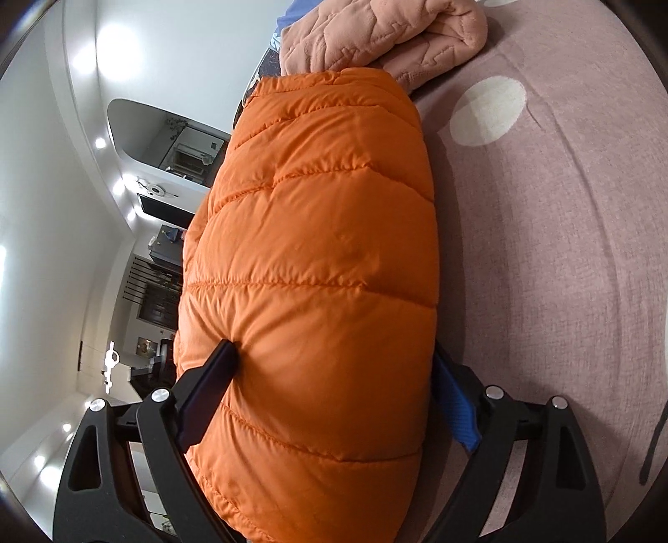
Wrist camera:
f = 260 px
please estimate depth for the jacket at column 317, row 272
[m] No need to be exact. Answer in JSON. Answer: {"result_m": 0.1}
